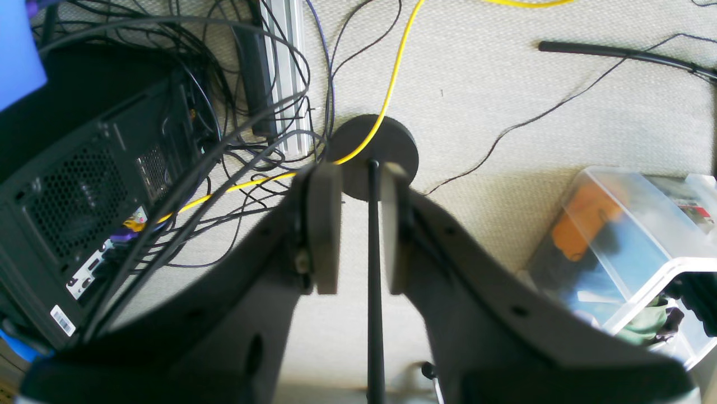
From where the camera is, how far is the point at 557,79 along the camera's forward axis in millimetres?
594

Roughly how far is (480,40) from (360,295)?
823 millimetres

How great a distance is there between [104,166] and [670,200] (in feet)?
3.323

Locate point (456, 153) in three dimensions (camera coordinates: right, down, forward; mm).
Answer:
(225, -112, 698)

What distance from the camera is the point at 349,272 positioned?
3.202 feet

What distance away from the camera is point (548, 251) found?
32.04 inches

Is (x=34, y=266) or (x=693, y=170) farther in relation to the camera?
(x=693, y=170)

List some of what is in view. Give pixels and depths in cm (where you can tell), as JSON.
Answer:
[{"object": "clear plastic box", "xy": [628, 236]}, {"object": "black computer case", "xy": [84, 196], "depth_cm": 36.6}]

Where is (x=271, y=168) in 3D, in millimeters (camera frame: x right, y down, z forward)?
(-197, -77, 697)

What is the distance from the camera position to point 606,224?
0.636 m

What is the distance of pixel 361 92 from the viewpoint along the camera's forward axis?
0.613m

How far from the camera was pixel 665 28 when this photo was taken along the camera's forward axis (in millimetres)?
535

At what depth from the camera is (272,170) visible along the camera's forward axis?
71.5cm

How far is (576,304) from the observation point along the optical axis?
0.705 m

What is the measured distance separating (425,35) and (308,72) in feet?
0.737

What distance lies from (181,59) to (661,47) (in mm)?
872

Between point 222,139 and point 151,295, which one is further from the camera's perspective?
point 151,295
